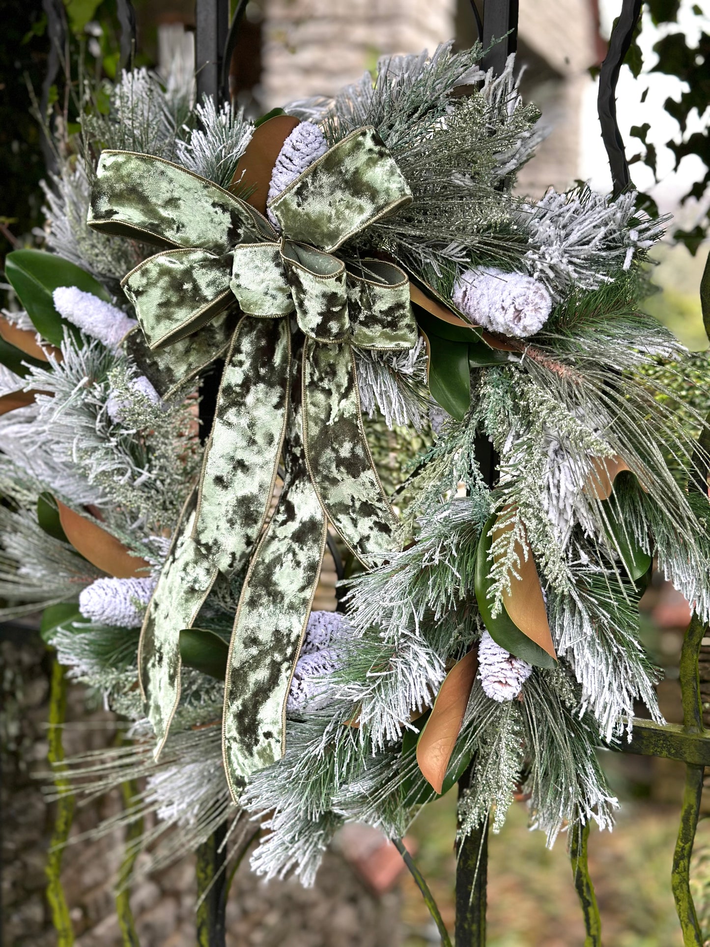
Could you estimate how far the brown magnolia leaf at pixel [445, 721] is from the camera? -> 93 cm
Taking depth into account, what's the distance between the ribbon tail at pixel [271, 618] and the green velvet ribbon bow at pixel [263, 407]? -> 18 cm
Looking at this photo, what's the depth of the ribbon tail at pixel [271, 618]? -> 98 cm
